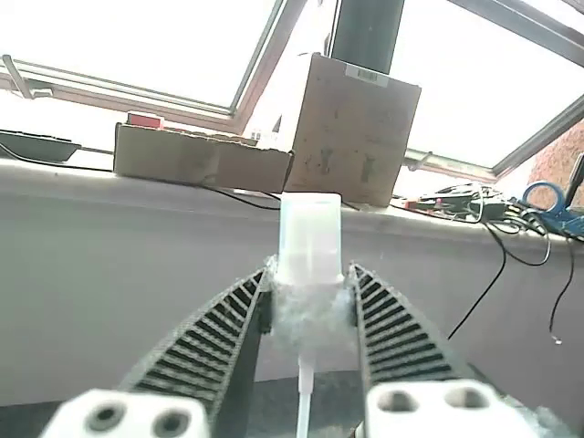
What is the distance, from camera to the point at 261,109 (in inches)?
41.75

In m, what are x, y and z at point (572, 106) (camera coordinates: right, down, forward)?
(0.904, -0.357, 1.327)

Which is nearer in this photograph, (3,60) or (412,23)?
(3,60)

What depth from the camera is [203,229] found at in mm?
516

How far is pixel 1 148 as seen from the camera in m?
0.463

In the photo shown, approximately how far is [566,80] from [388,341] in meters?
1.540

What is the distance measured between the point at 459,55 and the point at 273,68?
518 millimetres

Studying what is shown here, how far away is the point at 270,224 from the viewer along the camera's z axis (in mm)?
548

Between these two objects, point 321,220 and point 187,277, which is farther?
point 187,277

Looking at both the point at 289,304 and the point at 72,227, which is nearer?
the point at 289,304

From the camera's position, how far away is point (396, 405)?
78 millimetres

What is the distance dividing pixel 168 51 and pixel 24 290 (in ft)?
2.203

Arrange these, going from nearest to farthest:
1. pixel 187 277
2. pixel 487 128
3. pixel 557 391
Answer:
pixel 187 277, pixel 557 391, pixel 487 128

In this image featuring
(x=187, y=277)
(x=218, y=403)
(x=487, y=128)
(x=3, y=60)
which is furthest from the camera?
(x=487, y=128)

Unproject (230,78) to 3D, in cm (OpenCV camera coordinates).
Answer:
(-15.6, -35.1, 104.7)

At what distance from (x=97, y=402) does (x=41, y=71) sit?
1017mm

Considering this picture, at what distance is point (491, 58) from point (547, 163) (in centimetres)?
46.8

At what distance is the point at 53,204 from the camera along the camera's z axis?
44.8 cm

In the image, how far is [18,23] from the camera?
818 mm

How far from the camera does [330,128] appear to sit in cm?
60.2

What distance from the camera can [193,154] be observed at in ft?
1.558

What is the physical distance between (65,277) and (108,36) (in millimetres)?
631

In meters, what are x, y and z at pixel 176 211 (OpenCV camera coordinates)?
(-0.139, -0.007, 0.496)
